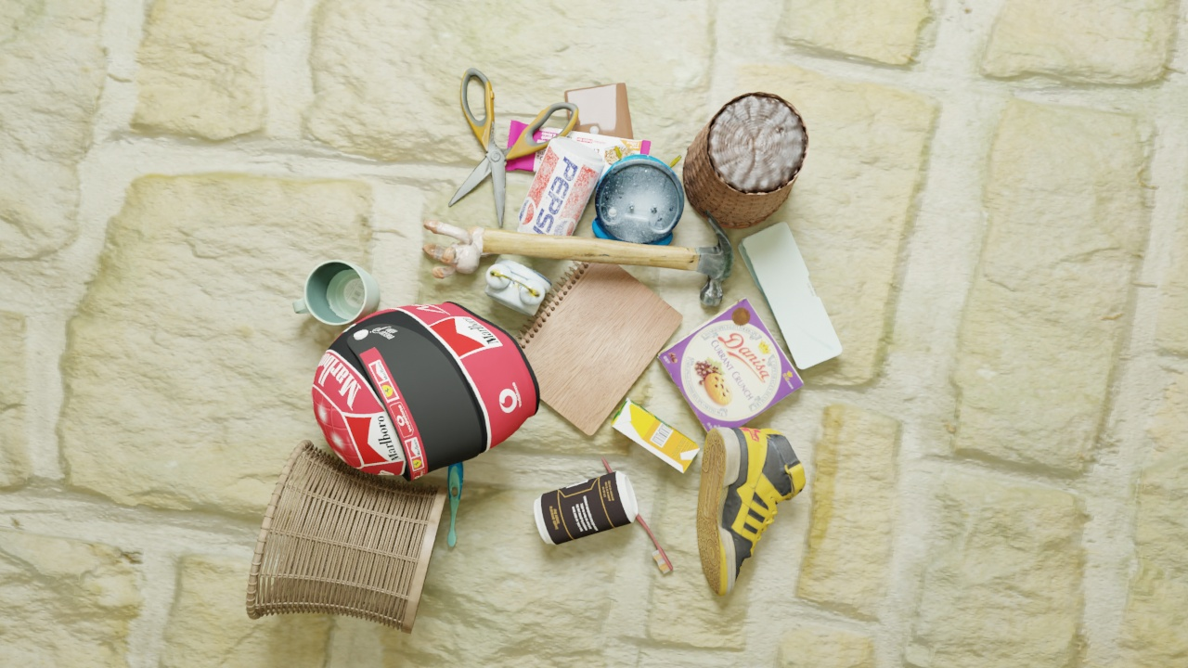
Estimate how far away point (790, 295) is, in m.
1.120
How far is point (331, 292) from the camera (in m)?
1.098
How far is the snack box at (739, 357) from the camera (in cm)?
116.4
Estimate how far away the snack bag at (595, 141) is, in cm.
116.2
